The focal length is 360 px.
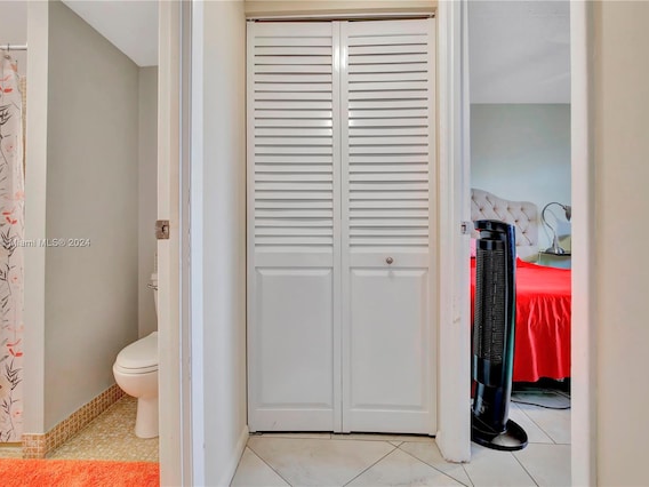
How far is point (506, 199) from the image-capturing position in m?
4.13

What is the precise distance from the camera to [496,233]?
1.83 m

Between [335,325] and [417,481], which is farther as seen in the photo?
[335,325]

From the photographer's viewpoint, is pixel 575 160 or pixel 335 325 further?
pixel 335 325

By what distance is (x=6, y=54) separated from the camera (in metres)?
1.70

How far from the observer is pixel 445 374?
5.69ft

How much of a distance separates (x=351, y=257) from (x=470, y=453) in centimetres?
106

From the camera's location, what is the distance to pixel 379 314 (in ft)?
6.23

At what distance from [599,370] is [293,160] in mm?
1527

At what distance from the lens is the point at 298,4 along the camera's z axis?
1.84 meters

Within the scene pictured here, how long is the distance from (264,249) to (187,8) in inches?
43.2

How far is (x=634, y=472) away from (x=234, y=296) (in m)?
1.44

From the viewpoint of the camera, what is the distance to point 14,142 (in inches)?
67.3

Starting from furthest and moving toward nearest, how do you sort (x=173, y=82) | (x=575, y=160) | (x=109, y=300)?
(x=109, y=300) → (x=173, y=82) → (x=575, y=160)

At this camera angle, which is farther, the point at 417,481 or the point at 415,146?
the point at 415,146

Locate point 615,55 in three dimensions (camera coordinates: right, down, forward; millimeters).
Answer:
(506, -328, 653)

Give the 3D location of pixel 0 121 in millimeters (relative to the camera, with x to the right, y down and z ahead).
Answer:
(-1573, -590, 1688)

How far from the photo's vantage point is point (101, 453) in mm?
1714

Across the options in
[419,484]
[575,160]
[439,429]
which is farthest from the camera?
[439,429]

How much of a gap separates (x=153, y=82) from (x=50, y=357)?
1.84 m

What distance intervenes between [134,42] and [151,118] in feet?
1.53

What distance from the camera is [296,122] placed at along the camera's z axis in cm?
188

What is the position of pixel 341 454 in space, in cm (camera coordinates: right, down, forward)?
(8, 100, 172)
